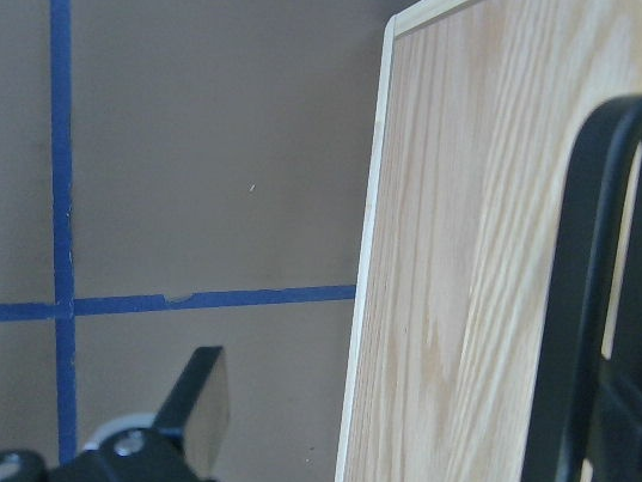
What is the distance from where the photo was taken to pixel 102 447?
0.335 ft

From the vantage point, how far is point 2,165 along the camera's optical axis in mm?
308

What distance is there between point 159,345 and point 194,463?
245 mm

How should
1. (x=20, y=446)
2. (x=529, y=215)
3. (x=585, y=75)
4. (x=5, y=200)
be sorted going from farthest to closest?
(x=20, y=446) > (x=5, y=200) > (x=529, y=215) > (x=585, y=75)

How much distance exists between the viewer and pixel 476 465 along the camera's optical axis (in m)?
0.238

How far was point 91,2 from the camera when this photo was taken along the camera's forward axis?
0.308 meters

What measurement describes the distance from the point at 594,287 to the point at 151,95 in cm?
27.3

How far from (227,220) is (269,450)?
157 millimetres

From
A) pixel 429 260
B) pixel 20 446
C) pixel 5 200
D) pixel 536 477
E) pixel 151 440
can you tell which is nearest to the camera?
pixel 151 440

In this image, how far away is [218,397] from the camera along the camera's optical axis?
139 millimetres

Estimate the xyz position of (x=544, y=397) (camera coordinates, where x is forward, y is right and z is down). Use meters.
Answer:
(0.133, 0.054, 0.038)

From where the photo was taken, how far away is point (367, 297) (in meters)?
0.362

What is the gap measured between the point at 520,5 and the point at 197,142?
19.5 centimetres

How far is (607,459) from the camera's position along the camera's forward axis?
0.381 feet

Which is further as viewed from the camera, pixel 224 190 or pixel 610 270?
pixel 224 190

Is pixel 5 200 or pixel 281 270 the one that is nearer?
pixel 5 200

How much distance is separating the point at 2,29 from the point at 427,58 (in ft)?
0.738

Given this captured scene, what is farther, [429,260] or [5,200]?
[5,200]

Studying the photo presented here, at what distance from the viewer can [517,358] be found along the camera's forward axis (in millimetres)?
217

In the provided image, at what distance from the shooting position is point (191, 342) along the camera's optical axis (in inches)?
13.89

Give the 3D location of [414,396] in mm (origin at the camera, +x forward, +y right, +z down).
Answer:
(295, 49, 82)

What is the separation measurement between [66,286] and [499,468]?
0.814 feet

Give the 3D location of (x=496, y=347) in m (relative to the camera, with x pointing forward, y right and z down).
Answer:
(0.229, 0.073, 0.044)
